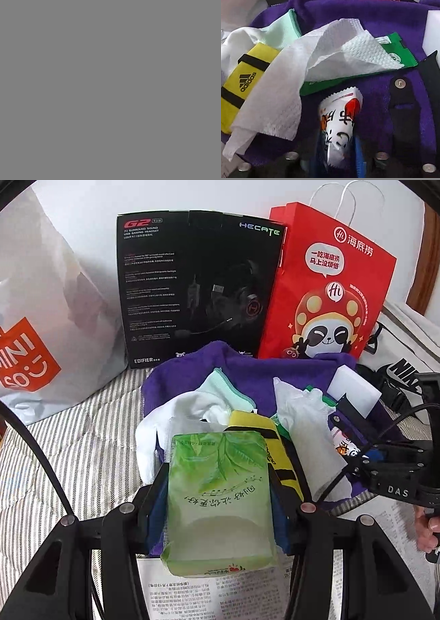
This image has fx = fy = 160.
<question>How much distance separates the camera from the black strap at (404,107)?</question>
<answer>approximately 0.123 m</answer>
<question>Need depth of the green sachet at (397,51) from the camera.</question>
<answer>approximately 0.150 m</answer>
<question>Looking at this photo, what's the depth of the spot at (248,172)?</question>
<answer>approximately 0.063 m</answer>
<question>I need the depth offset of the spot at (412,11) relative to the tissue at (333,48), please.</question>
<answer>approximately 0.021 m</answer>
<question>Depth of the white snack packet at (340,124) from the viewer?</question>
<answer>approximately 0.102 m</answer>
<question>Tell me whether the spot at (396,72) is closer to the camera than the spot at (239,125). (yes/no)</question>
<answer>no</answer>
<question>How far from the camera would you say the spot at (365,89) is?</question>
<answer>approximately 0.144 m</answer>
